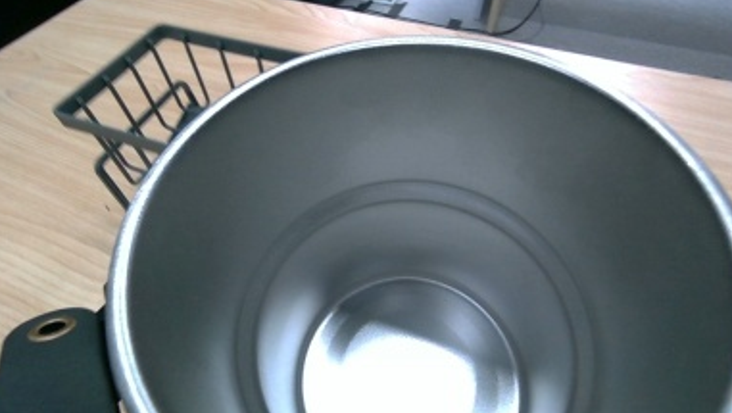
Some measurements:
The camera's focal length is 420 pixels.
Input: So how far is the point at 731,39 from the point at 654,6? Give it in centimeters.
Output: approximately 29.1 centimeters
Input: In this image, which is closer: the point at 356,33 or the point at 654,6?
Output: the point at 356,33
Input: Taking the point at 731,154 as the reference, how far behind it is the point at 285,4 in depth? Give it in centimeters.
Output: approximately 15.7 centimeters
